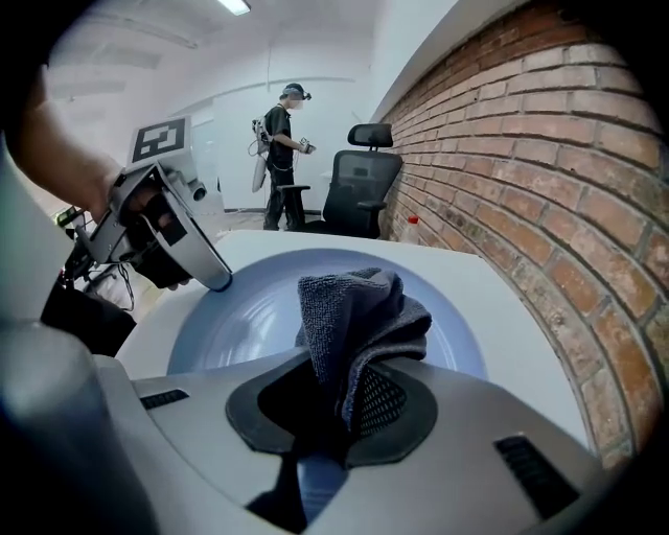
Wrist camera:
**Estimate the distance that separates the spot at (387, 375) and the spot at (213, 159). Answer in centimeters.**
345.9

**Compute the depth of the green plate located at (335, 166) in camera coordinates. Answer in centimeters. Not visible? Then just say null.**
null

